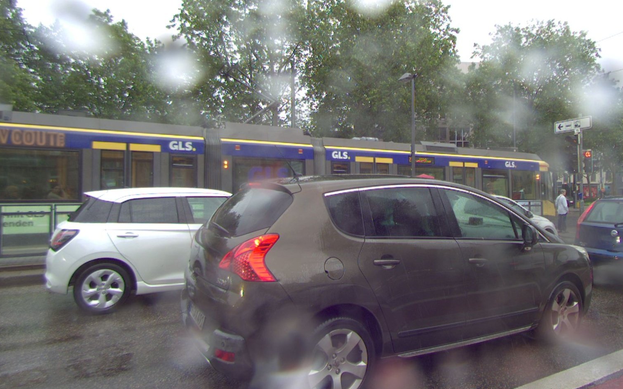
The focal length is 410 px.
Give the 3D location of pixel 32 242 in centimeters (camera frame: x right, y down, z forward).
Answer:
(-636, 104, 983)

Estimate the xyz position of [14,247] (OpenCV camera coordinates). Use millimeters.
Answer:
(-6041, 1027, 8810)

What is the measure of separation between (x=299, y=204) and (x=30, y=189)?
30.8 ft

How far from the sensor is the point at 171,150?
440 inches

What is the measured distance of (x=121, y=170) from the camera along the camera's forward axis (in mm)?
10623

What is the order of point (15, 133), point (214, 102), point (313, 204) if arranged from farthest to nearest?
1. point (214, 102)
2. point (15, 133)
3. point (313, 204)

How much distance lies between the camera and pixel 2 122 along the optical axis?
9604mm

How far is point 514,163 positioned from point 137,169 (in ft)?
48.4

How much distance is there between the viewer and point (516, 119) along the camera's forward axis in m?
43.5

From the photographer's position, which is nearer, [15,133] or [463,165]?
[15,133]

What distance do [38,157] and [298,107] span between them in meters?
32.1

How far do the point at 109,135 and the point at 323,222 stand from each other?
30.6ft

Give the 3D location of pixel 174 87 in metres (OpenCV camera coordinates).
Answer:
(-12.18, -9.27, 37.29)

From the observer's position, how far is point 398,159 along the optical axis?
14.5m

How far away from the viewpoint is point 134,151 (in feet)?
35.2

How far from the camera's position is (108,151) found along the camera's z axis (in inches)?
414

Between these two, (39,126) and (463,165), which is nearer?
(39,126)

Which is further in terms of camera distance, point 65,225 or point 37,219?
point 37,219

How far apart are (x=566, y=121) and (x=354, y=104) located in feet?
64.9

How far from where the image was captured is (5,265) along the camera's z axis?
23.3 ft

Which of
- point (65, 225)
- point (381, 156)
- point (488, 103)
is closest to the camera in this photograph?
point (65, 225)

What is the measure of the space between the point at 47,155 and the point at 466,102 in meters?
41.3

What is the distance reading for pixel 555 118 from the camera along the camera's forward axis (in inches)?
627
